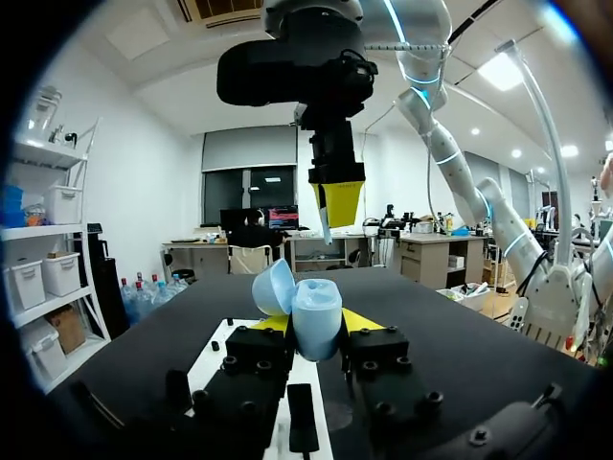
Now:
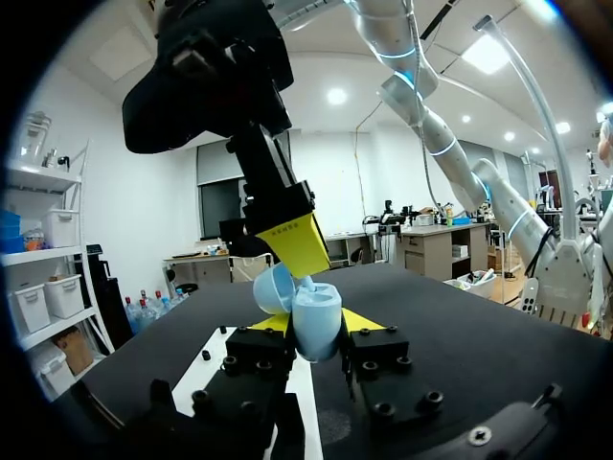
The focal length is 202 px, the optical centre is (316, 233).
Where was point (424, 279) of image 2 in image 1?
[419, 286]
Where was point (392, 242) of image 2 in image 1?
[390, 247]
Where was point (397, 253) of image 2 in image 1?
[393, 258]
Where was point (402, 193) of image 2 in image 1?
[402, 197]
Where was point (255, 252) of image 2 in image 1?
[253, 244]
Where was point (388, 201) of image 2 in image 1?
[390, 206]
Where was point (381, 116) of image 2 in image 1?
[391, 120]
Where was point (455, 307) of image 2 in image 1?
[448, 316]
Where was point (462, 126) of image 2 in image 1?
[470, 139]
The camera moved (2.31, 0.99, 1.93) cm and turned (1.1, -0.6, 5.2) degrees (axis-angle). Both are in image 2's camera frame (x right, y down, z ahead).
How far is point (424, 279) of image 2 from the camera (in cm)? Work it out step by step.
In image 1: (419, 286)
Lens distortion: too large to triangulate
Depth by eye ≈ 45.2 cm
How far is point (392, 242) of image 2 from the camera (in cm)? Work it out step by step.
In image 1: (390, 247)
Lens distortion: small
Corrected for the turn = (390, 247) rotated by (-1.1, 0.6, -5.2) degrees = (394, 244)
Disparity in x = 394 − 392 = 2 px, too small to triangulate
Depth by eye ≈ 233.7 cm
